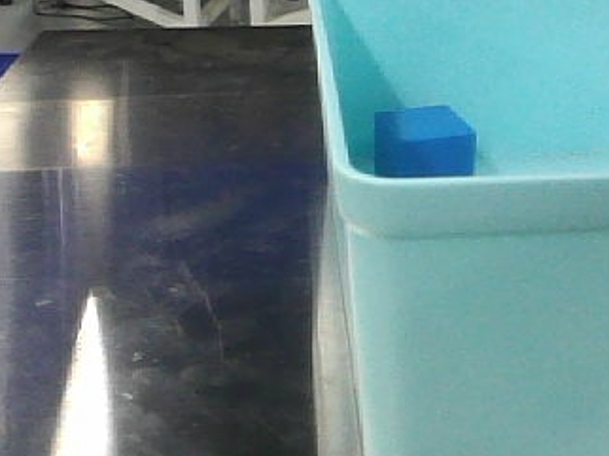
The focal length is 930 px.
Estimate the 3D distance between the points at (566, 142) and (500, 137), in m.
0.033
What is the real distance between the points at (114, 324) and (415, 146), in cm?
14.0
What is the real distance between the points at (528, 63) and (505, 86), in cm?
1.5
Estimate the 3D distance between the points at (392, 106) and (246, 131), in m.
0.271
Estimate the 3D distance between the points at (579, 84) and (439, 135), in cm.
9.3
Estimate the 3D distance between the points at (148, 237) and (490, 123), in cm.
17.1
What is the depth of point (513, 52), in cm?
43.8
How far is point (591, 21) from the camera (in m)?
0.435
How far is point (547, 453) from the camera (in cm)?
24.4
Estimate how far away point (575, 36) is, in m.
0.437
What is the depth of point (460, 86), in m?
0.442
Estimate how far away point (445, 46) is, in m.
0.437
